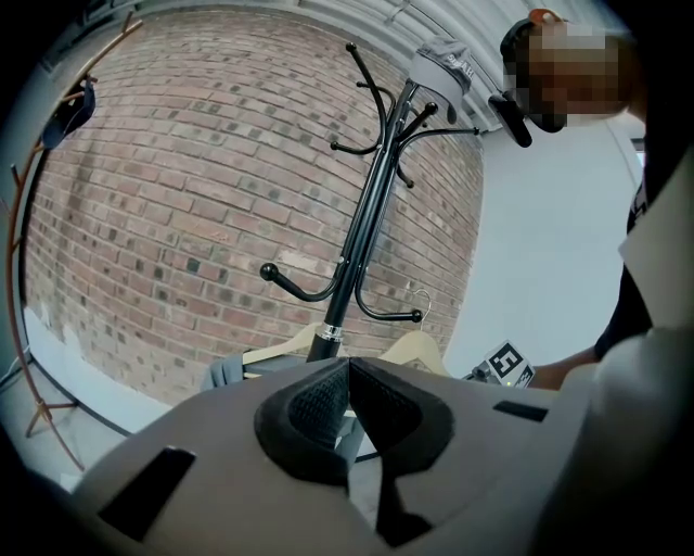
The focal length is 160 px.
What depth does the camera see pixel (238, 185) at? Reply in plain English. Pixel (238, 185) has a depth from the camera of 41.2cm.
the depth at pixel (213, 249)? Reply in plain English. Pixel (213, 249) is at a depth of 41.1cm.
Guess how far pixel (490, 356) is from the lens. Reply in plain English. The distance from the camera to pixel (490, 356) is 23.7cm.
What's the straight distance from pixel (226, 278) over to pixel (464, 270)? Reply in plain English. The Euclidean distance from pixel (226, 278) to pixel (464, 270) measures 120.2cm.
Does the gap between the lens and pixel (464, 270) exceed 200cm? no
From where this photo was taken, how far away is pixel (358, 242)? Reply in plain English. The photo places pixel (358, 242) at a depth of 27.5cm.
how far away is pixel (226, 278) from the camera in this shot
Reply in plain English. The camera is separated from pixel (226, 278) by 43.7cm.
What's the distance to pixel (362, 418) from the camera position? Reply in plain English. As far as I can tell, pixel (362, 418) is 8.1cm from the camera.
